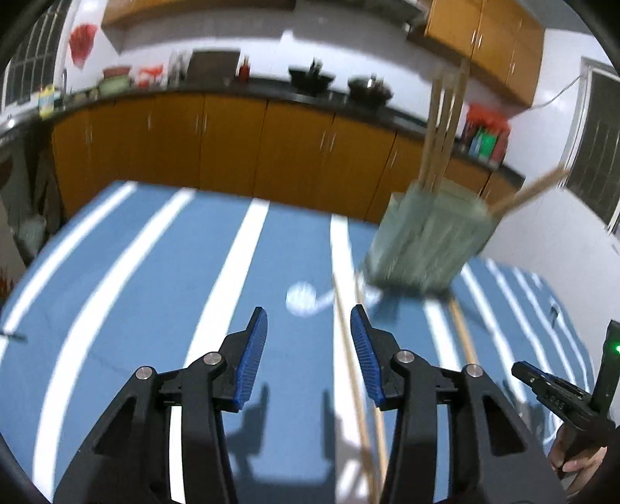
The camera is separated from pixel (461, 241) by 24 centimetres.
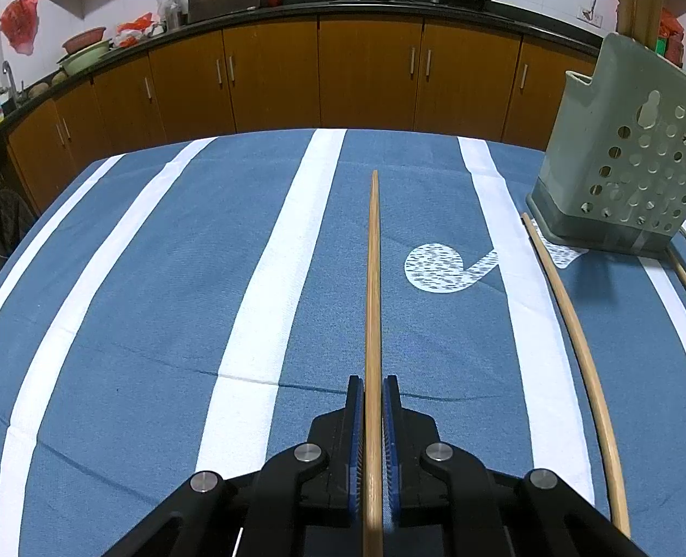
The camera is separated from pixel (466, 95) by 113 centimetres.
